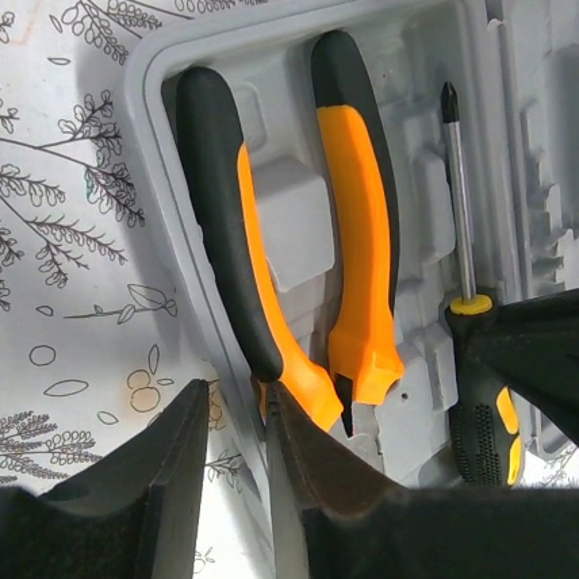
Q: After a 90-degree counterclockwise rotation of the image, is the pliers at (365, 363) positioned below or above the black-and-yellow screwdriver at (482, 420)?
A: below
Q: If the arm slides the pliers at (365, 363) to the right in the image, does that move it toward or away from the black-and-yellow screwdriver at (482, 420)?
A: toward
